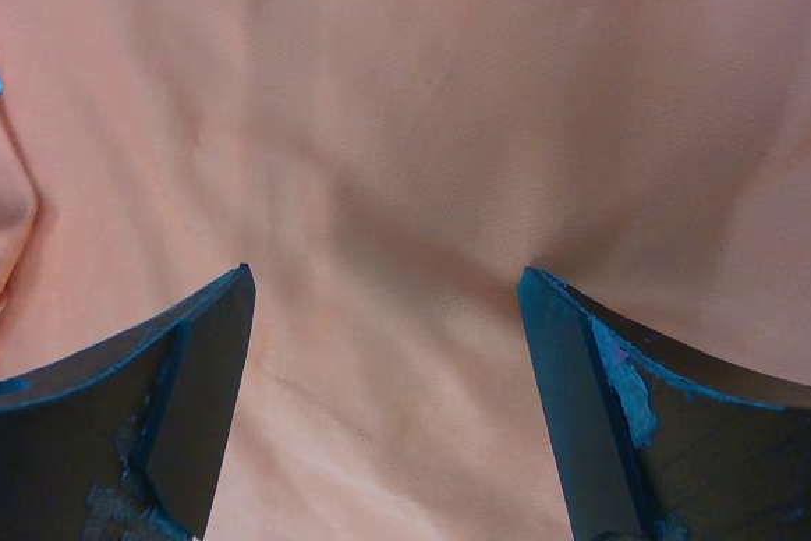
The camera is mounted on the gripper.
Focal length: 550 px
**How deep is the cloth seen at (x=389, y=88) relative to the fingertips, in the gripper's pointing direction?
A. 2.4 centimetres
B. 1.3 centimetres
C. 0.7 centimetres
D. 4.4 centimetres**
D

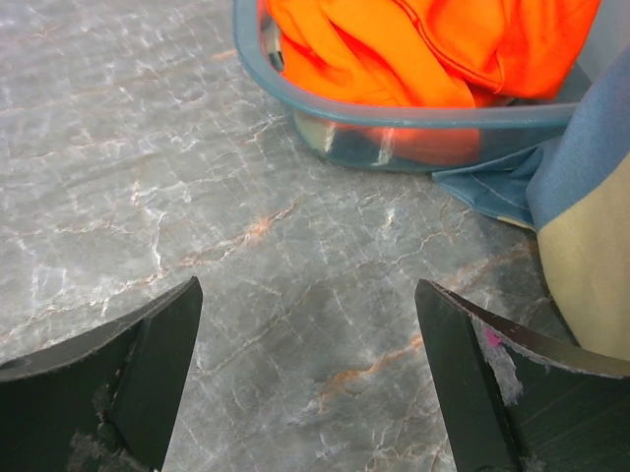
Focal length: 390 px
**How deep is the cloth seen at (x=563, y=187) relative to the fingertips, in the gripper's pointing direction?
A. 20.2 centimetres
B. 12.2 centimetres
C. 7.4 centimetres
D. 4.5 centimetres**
D

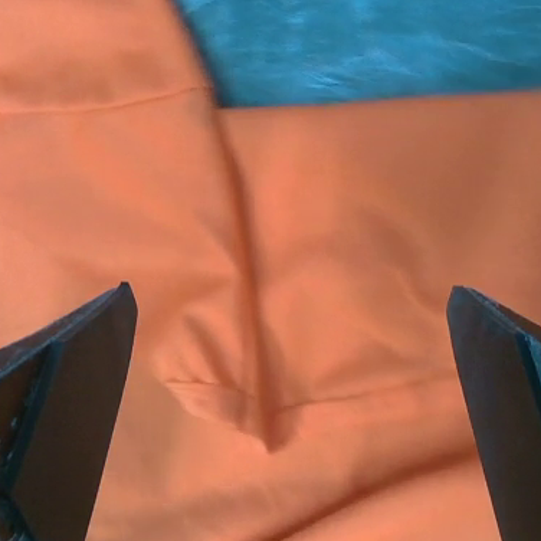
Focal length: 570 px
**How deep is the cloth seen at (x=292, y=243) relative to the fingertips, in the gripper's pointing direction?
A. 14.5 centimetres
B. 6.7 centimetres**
B

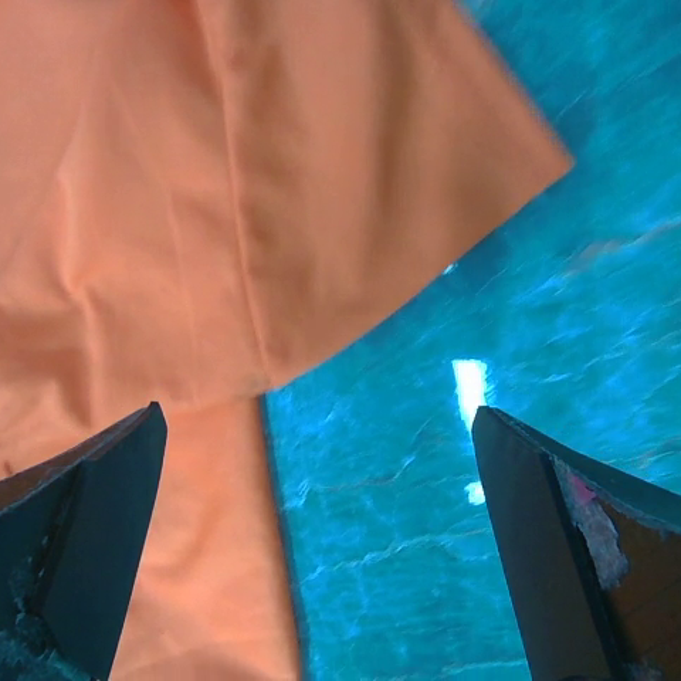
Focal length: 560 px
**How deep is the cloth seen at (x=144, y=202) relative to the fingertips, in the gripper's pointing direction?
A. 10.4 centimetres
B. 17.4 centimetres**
A

